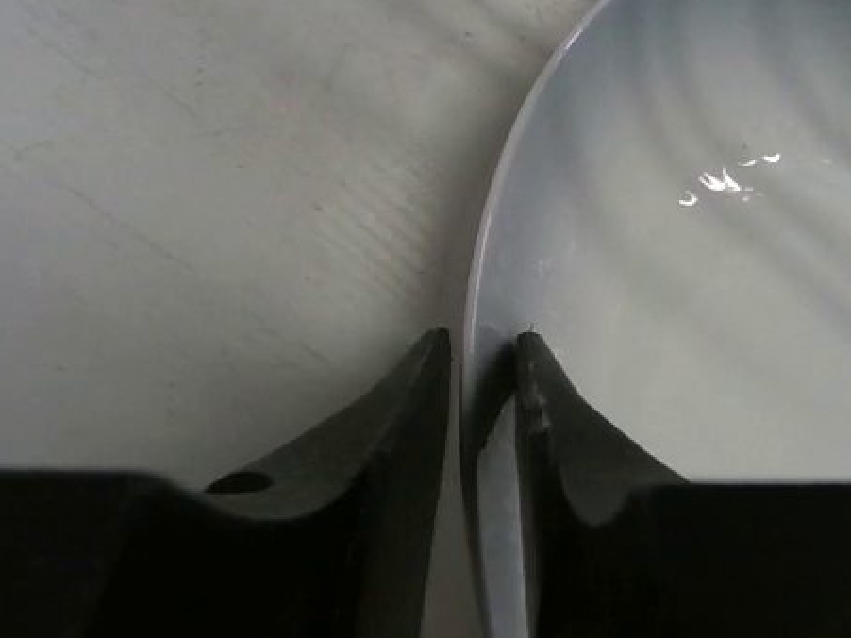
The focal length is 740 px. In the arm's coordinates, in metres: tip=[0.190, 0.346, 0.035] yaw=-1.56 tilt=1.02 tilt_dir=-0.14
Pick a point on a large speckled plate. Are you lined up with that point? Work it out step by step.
Large speckled plate: pixel (799, 221)
Going straight down, the gripper lands at: (473, 352)
Offset right in the image ≈ 0.086 m
Offset up in the image ≈ 0.034 m
Image right, in the arm's axes = (cos(yaw), sin(yaw)) = (cos(-1.56), sin(-1.56)) = (0.011, -1.000)
Image up, in the arm's axes = (-sin(yaw), cos(yaw)) = (1.000, 0.011)
Move = offset right · image right + offset up · image up = 0.086 · (0.011, -1.000) + 0.034 · (1.000, 0.011) = (0.035, -0.086) m
Target = tip + move = (0.190, 0.346) + (0.035, -0.086) = (0.225, 0.260) m
Distance to move = √(0.035² + (-0.086)²) = 0.093 m
Lined up (within 0.02 m)? 0.093 ≥ 0.02, so no
